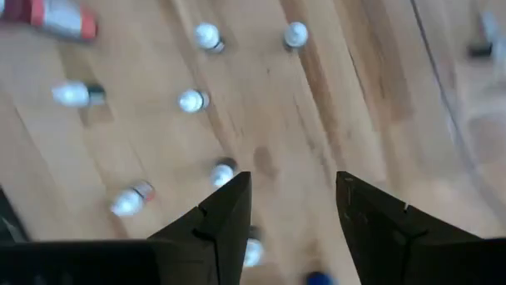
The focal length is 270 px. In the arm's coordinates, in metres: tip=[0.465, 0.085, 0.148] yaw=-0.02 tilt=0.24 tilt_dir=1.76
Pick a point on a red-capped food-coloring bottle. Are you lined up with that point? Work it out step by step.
Red-capped food-coloring bottle: at (39, 9)
Spot straight below the gripper: (289, 136)
Error right in the picture ≈ -0.168 m
Error up in the picture ≈ 0.092 m
Picture right, in the arm's axes = (cos(yaw), sin(yaw)) = (cos(-0.02), sin(-0.02)) = (1.000, -0.020)
Picture up, in the arm's axes = (-sin(yaw), cos(yaw)) = (0.020, 1.000)
Move = error right × picture right + error up × picture up = -0.168 × (1.000, -0.020) + 0.092 × (0.020, 1.000) = (-0.166, 0.095) m
New position = tip + move = (0.465, 0.085) + (-0.166, 0.095) = (0.299, 0.180) m
Length of the move = √((-0.166)² + 0.095²) = 0.191 m
Lined up (within 0.02 m)? 0.191 ≥ 0.02, so no
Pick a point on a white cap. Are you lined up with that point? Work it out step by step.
White cap: at (296, 34)
Spot straight below the gripper: (289, 136)
Error right in the picture ≈ 0.003 m
Error up in the picture ≈ 0.082 m
Picture right, in the arm's axes = (cos(yaw), sin(yaw)) = (cos(-0.02), sin(-0.02)) = (1.000, -0.020)
Picture up, in the arm's axes = (-sin(yaw), cos(yaw)) = (0.020, 1.000)
Move = error right × picture right + error up × picture up = 0.003 × (1.000, -0.020) + 0.082 × (0.020, 1.000) = (0.005, 0.082) m
New position = tip + move = (0.465, 0.085) + (0.005, 0.082) = (0.470, 0.167) m
Length of the move = √(0.005² + 0.082²) = 0.082 m
Lined up (within 0.02 m)? 0.082 ≥ 0.02, so no
